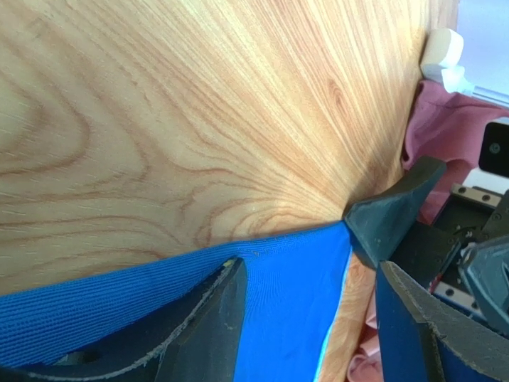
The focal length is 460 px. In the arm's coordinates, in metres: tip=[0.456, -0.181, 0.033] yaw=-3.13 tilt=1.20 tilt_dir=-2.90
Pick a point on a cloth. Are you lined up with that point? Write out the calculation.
Cloth: at (20, 328)
Spot straight below the gripper: (244, 252)
Offset right in the image ≈ -0.071 m
Offset up in the image ≈ 0.043 m (as if seen from straight overhead; perspective puts the point's pixel below the landing spot)
Image right, in the arm's axes = (cos(yaw), sin(yaw)) = (cos(-3.13), sin(-3.13)) = (-1.000, -0.012)
Image up, in the arm's axes = (-sin(yaw), cos(yaw)) = (0.012, -1.000)
Move = offset right * image right + offset up * image up = -0.071 * (-1.000, -0.012) + 0.043 * (0.012, -1.000) = (0.072, -0.042) m
Goal = tip + move = (0.456, -0.181) + (0.072, -0.042) = (0.528, -0.223) m
Length of the move = sqrt(0.072^2 + (-0.042)^2) = 0.083 m
Lined up (within 0.02 m)? 0.083 >= 0.02, so no
